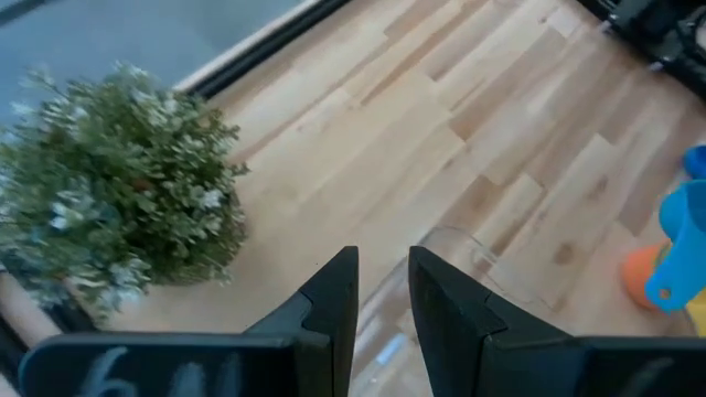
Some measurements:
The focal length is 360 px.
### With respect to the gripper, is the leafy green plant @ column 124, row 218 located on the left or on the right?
To line up with the leafy green plant, the gripper must shift left.

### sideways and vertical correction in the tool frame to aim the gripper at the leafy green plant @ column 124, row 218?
Aligning the claw with the leafy green plant @ column 124, row 218 in the gripper frame takes 0.153 metres to the left and 0.029 metres down.

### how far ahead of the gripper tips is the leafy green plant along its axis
Only counting the approach direction, the leafy green plant is forward of the fingertip plane by 0.104 metres.

